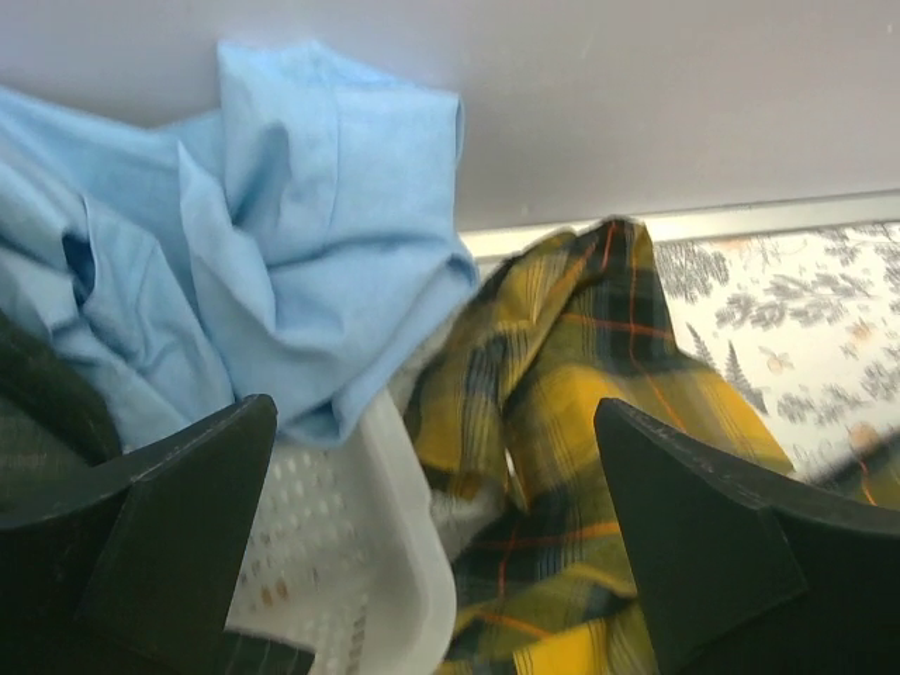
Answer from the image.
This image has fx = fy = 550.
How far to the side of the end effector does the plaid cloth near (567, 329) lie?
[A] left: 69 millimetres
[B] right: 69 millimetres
B

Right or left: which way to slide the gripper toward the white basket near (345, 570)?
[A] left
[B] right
A

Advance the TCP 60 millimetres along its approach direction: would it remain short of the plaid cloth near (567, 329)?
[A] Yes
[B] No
A

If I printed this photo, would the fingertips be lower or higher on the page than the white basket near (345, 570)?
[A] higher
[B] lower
A

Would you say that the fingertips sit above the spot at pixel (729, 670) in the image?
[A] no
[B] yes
B

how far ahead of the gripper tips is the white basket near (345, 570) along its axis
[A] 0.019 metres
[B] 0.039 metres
A

